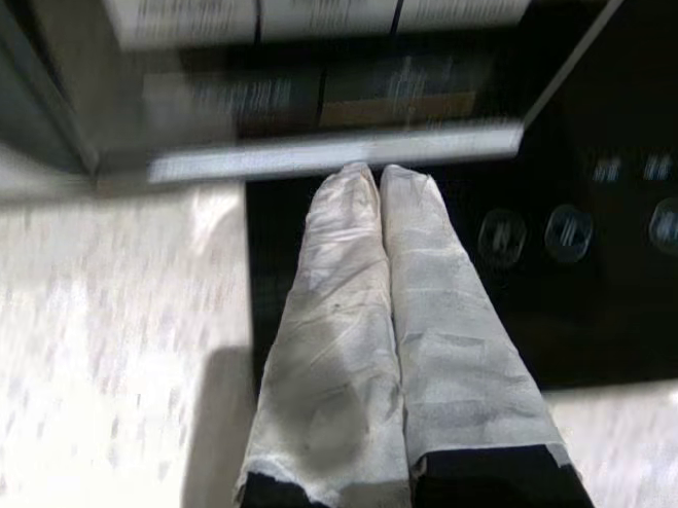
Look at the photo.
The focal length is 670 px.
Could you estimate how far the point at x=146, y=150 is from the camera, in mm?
142

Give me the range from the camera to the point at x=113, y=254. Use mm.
176

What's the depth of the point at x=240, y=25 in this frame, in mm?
105

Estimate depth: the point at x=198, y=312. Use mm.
175

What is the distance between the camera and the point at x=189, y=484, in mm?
164

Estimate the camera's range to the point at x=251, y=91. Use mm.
124

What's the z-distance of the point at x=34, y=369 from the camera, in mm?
169

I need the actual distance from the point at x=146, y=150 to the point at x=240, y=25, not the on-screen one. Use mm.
47

